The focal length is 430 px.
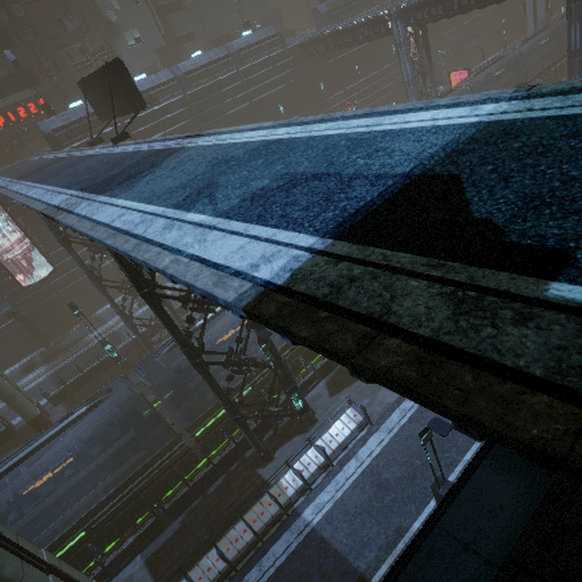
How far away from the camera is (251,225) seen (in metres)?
5.23

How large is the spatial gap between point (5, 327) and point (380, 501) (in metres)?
33.1

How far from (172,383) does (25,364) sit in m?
22.2

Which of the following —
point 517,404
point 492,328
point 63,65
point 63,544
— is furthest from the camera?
point 63,65

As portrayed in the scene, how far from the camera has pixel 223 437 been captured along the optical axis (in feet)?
64.9

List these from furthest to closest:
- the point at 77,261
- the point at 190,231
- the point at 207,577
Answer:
the point at 77,261
the point at 207,577
the point at 190,231

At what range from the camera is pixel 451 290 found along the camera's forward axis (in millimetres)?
2739

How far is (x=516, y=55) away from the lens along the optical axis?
126ft

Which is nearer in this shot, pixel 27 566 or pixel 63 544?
pixel 27 566

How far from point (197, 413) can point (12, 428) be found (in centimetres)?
1489

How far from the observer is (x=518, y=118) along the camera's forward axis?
4764 millimetres

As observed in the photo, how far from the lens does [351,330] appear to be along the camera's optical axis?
2.78 meters

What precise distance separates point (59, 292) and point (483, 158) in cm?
3880

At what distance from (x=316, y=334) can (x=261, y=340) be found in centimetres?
1306

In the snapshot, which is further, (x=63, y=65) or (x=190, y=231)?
(x=63, y=65)

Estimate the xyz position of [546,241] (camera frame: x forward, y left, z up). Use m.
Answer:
(2.76, -1.76, 0.34)

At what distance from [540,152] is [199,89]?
135 feet

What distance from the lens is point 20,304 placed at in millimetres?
35761

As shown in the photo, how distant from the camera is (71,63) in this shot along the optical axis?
149ft

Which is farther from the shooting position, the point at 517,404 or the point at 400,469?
the point at 400,469

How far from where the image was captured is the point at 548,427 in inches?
66.5

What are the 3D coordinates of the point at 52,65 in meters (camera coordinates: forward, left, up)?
(44.72, 22.37, 21.31)

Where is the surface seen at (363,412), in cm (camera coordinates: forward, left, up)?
(1669, -297, -493)
